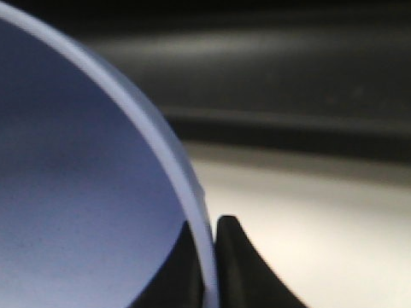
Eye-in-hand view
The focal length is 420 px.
Q: What distance is there between the periwinkle-blue bowl near (x=40, y=212) and the surface at (x=400, y=194)? (in centimeters) Just the number.
A: 25.9
Q: Please estimate how far the surface at (x=251, y=247) lies from the surface at (x=188, y=276). (in centimeters) Just the number.
A: 1.8
Q: How far is the periwinkle-blue bowl near (x=40, y=212) from me, looking through this camera? (in centimeters) Just the number.
A: 15.3
Q: Estimate how far the surface at (x=121, y=82) lies from the surface at (x=386, y=93) in the physical scene. (in centimeters) Just the number.
A: 22.3
Q: How far away from the viewer does the surface at (x=276, y=118) sit? (in centimeters) Just the number.
A: 28.2
